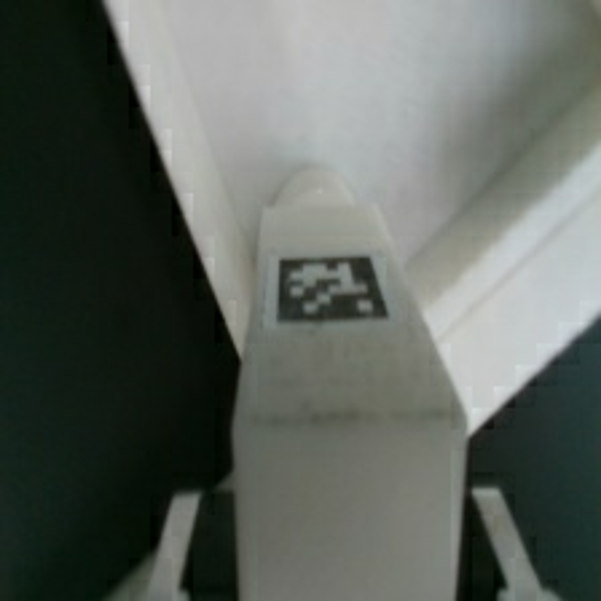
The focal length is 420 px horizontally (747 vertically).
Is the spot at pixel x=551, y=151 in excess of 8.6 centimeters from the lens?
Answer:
Yes.
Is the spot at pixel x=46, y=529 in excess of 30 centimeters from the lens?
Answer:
No.
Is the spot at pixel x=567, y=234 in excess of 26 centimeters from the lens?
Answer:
No.
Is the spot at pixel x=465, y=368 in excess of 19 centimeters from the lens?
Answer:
No.
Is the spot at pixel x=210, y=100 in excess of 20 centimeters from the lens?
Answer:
No.
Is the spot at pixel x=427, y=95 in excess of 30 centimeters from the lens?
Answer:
No.
